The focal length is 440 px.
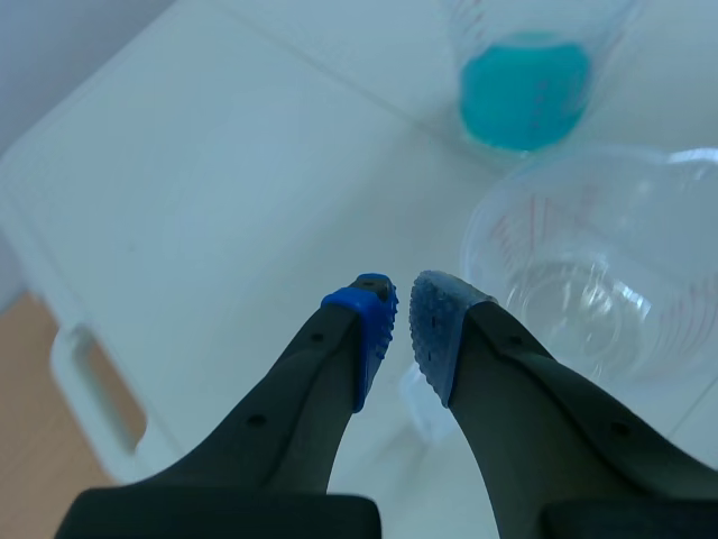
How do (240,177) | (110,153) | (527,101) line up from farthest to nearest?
(110,153)
(240,177)
(527,101)

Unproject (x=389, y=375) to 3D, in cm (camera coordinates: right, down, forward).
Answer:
(1.4, 5.3, 23.8)

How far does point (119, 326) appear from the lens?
0.29 meters

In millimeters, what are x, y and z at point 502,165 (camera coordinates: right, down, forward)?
(85, -69, 269)

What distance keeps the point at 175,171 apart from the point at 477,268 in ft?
0.79

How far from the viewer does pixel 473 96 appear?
0.25 metres

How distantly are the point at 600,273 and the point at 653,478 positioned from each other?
0.18 meters

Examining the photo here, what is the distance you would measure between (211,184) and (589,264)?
0.26m

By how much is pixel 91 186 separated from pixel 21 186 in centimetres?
7.7

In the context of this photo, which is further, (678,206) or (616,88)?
(616,88)

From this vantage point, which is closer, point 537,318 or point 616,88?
point 537,318

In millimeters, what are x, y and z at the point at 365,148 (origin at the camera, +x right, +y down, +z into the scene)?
(2, -88, 301)

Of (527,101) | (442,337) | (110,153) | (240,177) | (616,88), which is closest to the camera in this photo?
(442,337)

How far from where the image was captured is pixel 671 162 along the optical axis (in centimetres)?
24.4

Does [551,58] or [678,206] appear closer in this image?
[551,58]

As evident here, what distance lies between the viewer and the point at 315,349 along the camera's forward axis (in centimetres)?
11.0

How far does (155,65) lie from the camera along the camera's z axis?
0.40 metres

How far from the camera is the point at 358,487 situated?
0.717 ft

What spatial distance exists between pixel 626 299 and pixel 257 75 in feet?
1.02

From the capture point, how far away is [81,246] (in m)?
0.33

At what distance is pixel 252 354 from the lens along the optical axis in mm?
262

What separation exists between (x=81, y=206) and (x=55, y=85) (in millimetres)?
277

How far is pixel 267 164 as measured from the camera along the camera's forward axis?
317mm
